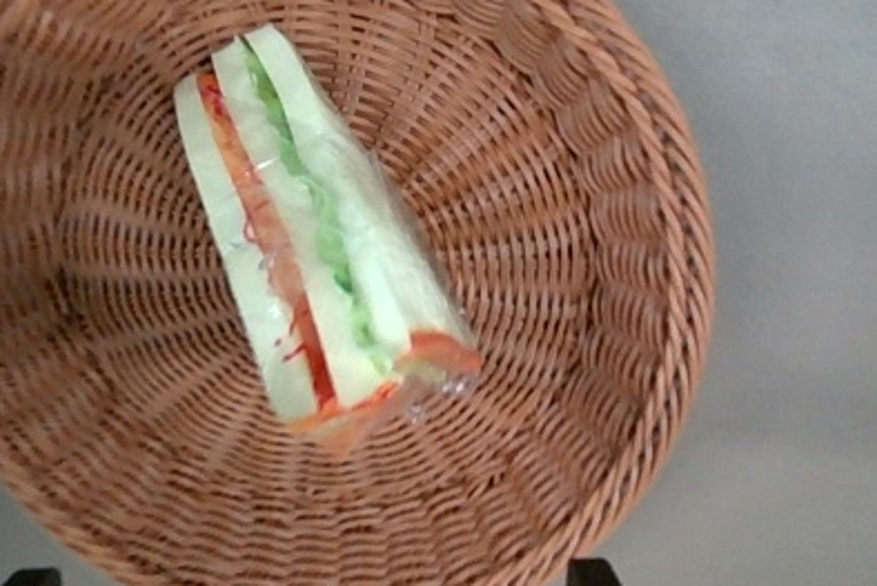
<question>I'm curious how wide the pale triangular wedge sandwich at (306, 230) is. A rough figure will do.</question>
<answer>0.06 m.</answer>
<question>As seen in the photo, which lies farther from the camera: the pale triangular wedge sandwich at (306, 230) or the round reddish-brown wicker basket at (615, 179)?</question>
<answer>The round reddish-brown wicker basket.</answer>
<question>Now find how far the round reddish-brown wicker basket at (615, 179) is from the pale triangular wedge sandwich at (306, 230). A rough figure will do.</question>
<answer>0.12 m.</answer>
